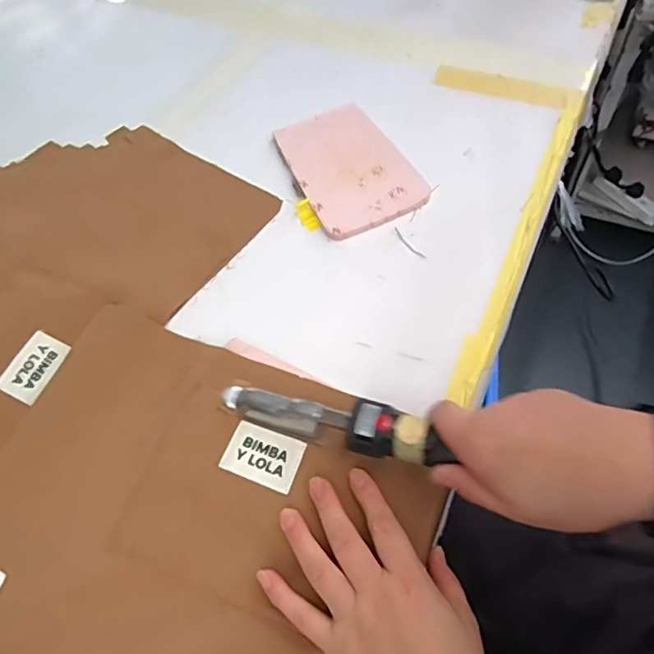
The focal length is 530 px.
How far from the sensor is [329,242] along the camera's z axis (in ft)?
1.73

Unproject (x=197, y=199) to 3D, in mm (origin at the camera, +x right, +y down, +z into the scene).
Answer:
(-138, -136, 562)

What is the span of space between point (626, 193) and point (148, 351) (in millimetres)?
1215

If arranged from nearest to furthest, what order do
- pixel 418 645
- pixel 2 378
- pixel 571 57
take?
pixel 418 645, pixel 2 378, pixel 571 57

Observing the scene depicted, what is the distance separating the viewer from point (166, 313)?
0.49 metres

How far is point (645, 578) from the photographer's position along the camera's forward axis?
0.44m

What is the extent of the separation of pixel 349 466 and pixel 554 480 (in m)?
0.15

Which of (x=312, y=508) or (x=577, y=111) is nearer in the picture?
(x=312, y=508)

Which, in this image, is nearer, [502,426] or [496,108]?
[502,426]

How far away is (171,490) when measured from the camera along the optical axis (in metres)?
0.41

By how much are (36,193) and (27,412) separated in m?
0.28

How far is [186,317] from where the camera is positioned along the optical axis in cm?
49.1

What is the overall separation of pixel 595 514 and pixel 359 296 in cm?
27.1

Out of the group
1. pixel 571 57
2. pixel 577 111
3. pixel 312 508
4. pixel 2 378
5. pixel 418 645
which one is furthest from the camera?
pixel 571 57

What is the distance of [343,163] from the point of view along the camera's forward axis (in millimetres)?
572

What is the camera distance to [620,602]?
424 mm

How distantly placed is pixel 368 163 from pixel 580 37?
1.142 ft

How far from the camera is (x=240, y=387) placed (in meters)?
0.43

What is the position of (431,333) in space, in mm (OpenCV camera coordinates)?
(91, 5, 461)

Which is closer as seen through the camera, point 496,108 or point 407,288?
point 407,288

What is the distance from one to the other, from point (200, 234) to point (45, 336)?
17.4 cm

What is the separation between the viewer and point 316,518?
38.0 cm

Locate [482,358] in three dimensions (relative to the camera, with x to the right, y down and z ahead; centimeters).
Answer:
(13.3, 2.7, 45.1)
